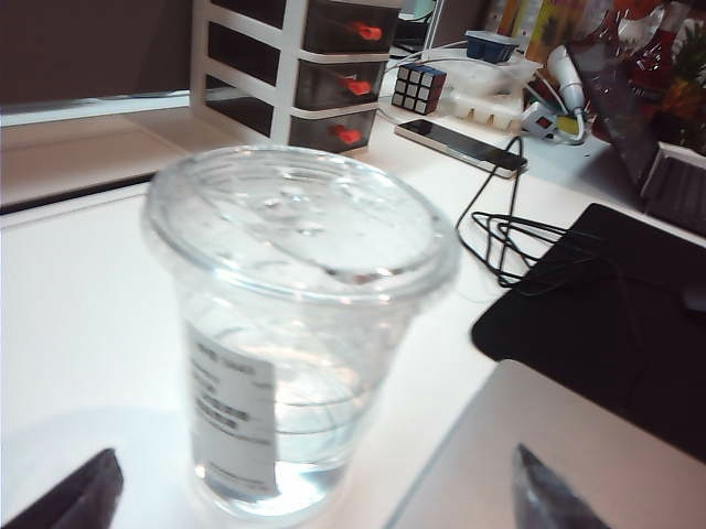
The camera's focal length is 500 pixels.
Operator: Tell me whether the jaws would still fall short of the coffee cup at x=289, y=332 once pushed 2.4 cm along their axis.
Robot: yep
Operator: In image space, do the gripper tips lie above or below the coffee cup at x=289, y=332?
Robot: below
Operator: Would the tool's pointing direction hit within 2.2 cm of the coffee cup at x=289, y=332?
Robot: yep
